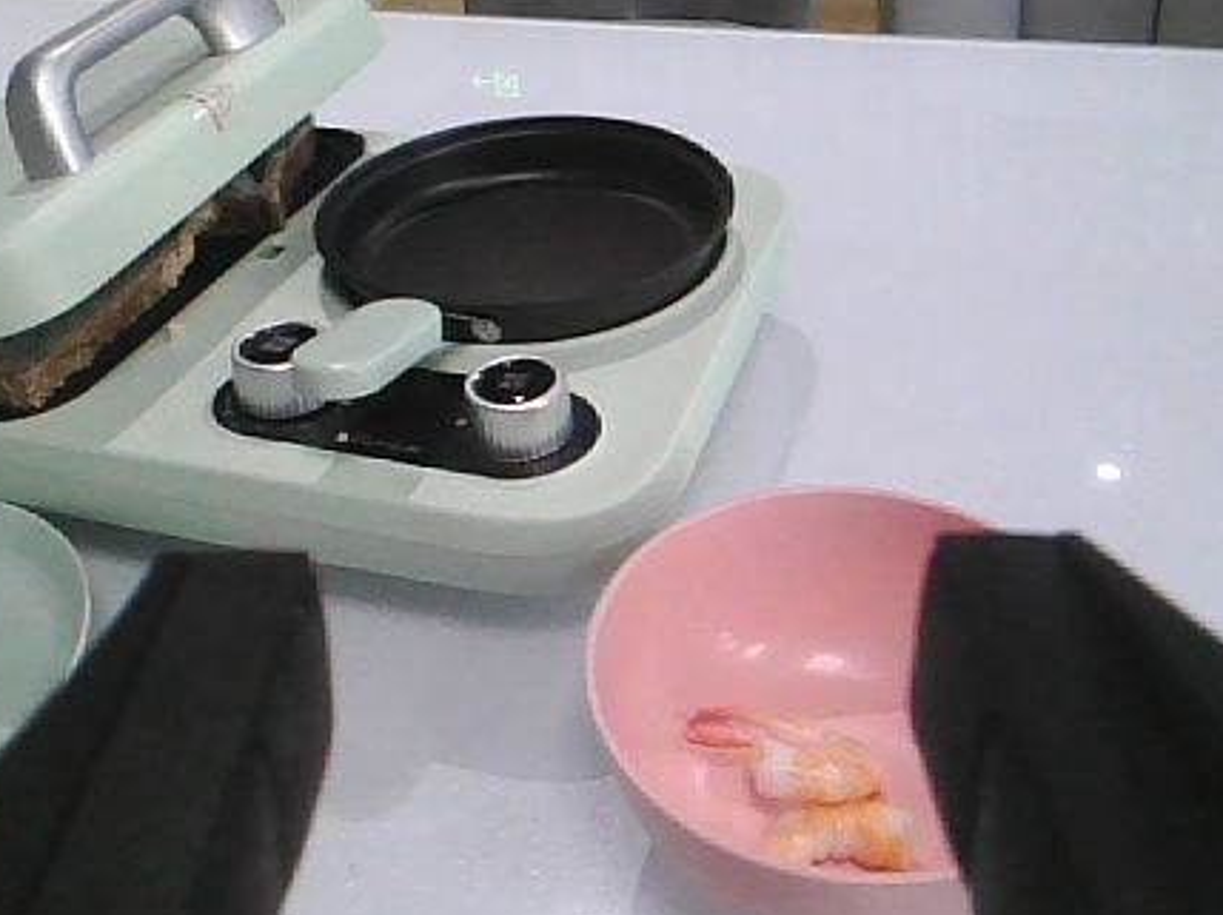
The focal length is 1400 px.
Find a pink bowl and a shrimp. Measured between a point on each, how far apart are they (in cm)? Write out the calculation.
Pink bowl: at (776, 600), depth ≈ 40.5 cm
Shrimp: at (865, 833), depth ≈ 35.3 cm
Offset across the image ≈ 4.8 cm
Depth offset = 40.5 - 35.3 = 5.2 cm
Distance = √(offset across the image² + depth offset²) = √(4.8² + 5.2²) = 7.1 cm
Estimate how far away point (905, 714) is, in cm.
39.8
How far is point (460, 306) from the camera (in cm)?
48.4
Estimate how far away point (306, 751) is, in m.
0.098
